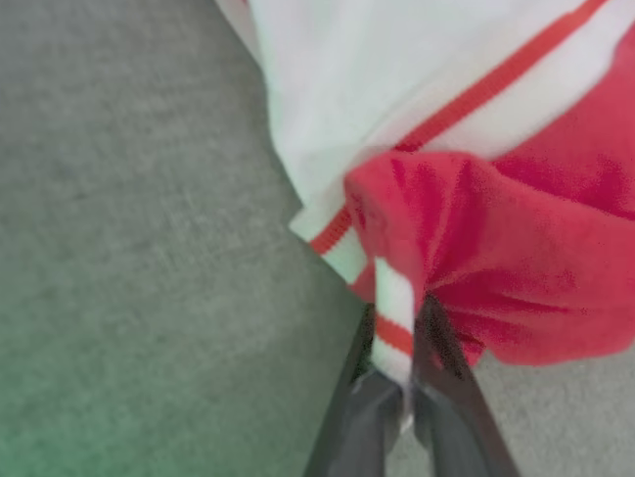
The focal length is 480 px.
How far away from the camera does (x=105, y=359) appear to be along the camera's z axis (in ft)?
0.319

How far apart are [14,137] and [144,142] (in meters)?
0.021

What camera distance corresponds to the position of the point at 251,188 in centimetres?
10.7

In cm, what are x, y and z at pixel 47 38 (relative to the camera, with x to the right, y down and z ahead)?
(-5.1, -3.8, 9.9)

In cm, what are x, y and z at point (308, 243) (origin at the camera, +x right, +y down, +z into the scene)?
(-0.2, 0.1, 10.8)

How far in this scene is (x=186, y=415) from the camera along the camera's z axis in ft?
0.329

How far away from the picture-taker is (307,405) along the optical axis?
107 mm

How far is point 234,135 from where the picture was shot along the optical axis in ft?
0.351

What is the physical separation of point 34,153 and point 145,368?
45 mm

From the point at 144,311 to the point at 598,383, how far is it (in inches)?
5.51

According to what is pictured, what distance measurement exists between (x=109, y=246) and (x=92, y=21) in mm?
45

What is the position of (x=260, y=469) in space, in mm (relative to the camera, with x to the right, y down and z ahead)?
(-11, 48, 104)

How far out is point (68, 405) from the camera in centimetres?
9.5

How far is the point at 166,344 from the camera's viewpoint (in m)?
0.100

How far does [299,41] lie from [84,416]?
0.083 meters

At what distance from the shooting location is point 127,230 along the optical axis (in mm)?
100

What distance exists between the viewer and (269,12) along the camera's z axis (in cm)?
9.9
